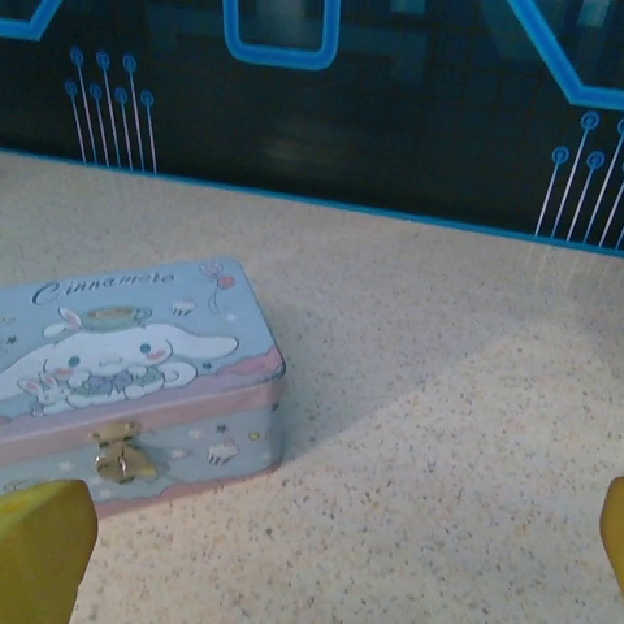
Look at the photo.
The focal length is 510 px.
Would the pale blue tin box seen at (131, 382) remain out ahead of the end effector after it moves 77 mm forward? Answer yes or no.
Yes

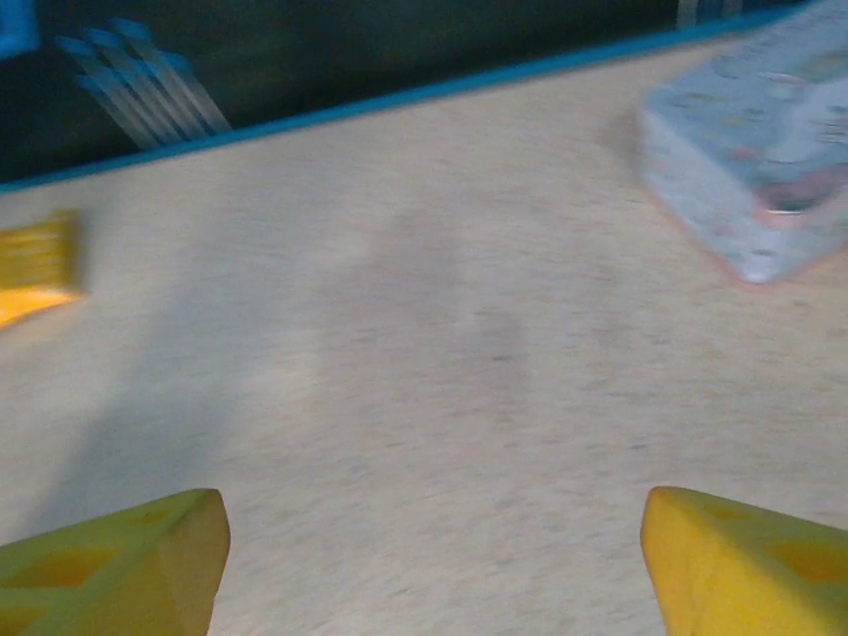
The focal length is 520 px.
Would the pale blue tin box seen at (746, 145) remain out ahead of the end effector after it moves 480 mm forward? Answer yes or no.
No

